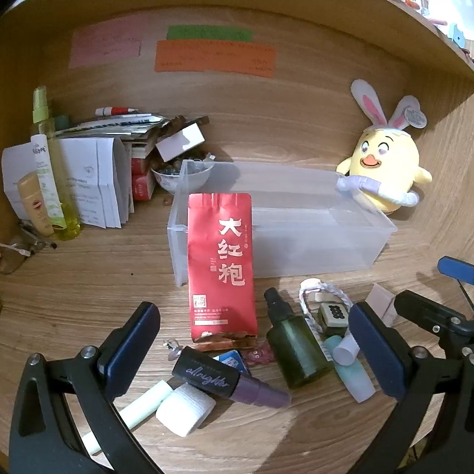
1. In this image, which is closer: the yellow-green spray bottle @ [62, 206] or the red case @ [220, 219]?
red case
2. In the real world, how wide is the red case @ [220, 219] (millimeters)? Number only.
53
3. What's your best estimate of how long the red case @ [220, 219] is (millimeters)? Number only.
117
